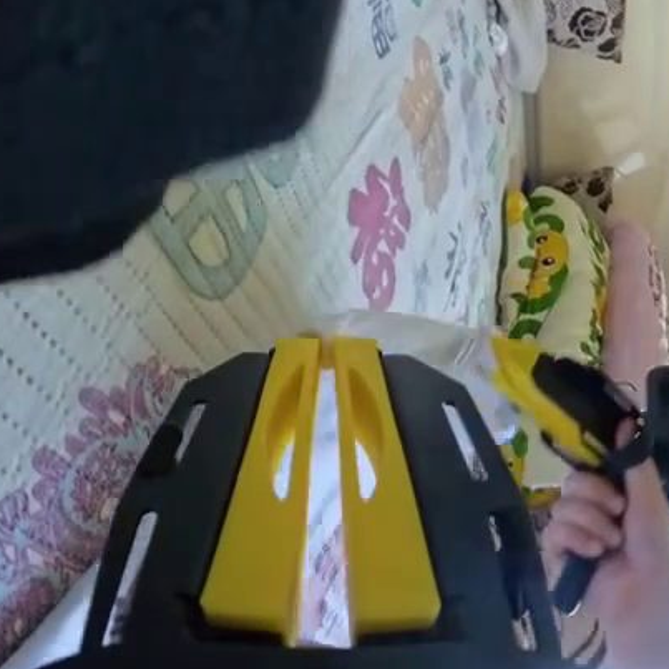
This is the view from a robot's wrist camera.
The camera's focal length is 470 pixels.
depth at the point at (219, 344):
0.21 metres.
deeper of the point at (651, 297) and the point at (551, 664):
The point at (651, 297).
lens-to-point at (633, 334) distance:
1.14 metres.
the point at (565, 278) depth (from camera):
1.13 metres.
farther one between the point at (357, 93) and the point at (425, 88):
The point at (425, 88).
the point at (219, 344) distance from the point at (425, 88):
0.39 metres.
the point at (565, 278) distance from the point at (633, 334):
0.27 metres.
